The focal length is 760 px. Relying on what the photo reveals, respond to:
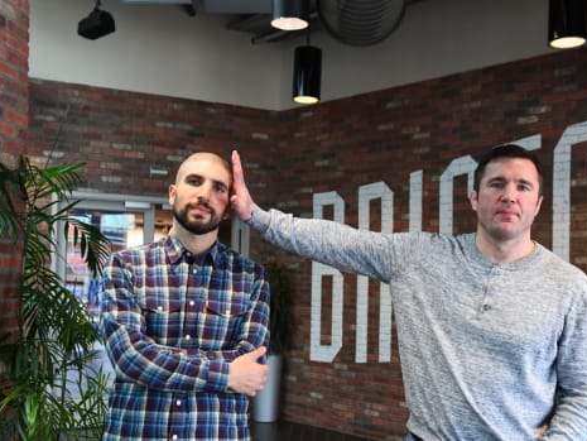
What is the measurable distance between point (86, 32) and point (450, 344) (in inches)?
194

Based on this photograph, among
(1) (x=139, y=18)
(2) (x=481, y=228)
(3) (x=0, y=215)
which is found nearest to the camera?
(2) (x=481, y=228)

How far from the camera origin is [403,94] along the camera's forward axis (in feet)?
22.0

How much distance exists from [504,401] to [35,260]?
223cm

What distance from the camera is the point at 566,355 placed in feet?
6.03

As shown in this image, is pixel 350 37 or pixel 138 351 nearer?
pixel 138 351

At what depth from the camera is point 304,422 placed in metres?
7.28

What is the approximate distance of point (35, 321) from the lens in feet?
10.8

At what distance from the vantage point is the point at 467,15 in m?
6.25

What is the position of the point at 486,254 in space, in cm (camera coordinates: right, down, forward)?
(50, 9, 198)

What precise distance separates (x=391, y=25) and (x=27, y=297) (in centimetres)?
388

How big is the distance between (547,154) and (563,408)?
405 cm

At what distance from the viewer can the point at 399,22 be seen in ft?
20.2

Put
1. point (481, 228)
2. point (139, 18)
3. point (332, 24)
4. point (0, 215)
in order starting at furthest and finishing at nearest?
point (139, 18)
point (332, 24)
point (0, 215)
point (481, 228)

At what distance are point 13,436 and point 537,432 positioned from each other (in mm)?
2199

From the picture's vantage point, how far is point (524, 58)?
580cm

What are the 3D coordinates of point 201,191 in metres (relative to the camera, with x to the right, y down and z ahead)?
(-0.25, -0.08, 2.10)

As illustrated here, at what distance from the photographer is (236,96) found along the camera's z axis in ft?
25.1

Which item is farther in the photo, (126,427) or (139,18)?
(139,18)

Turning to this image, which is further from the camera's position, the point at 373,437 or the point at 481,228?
the point at 373,437

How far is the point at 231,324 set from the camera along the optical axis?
7.28 feet

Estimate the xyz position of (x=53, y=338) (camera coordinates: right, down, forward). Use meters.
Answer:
(-1.16, 0.57, 3.69)

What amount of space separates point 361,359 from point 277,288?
3.68 ft
